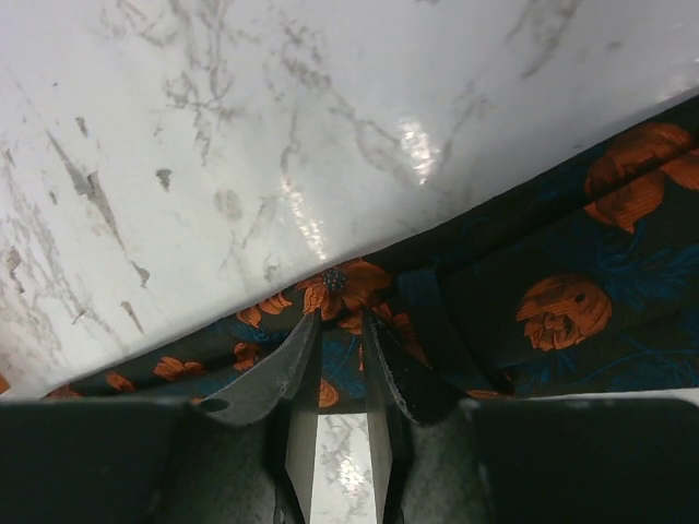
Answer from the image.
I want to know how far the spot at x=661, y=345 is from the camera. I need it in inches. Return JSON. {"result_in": 4.1}
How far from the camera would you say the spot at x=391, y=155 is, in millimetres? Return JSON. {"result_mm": 121}
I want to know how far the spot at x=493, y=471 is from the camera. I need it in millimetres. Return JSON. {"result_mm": 39}
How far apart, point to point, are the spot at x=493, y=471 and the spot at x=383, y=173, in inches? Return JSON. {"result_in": 3.8}
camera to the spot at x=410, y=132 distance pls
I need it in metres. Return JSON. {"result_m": 0.116}
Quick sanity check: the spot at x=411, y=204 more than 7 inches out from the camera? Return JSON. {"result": false}
